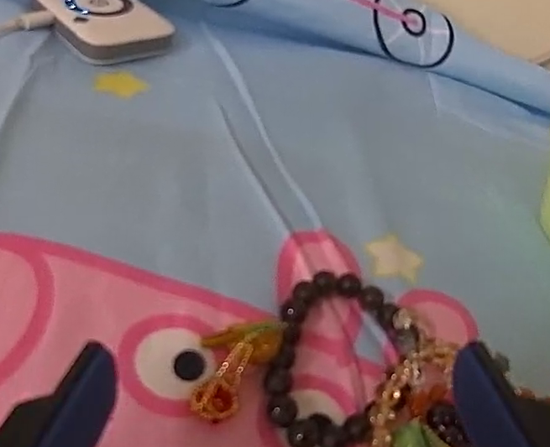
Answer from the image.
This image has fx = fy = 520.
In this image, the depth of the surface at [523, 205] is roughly 28 centimeters.
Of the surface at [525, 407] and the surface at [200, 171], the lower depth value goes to the surface at [525, 407].
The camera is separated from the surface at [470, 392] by 10 centimeters.
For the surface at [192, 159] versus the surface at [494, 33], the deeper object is the surface at [494, 33].
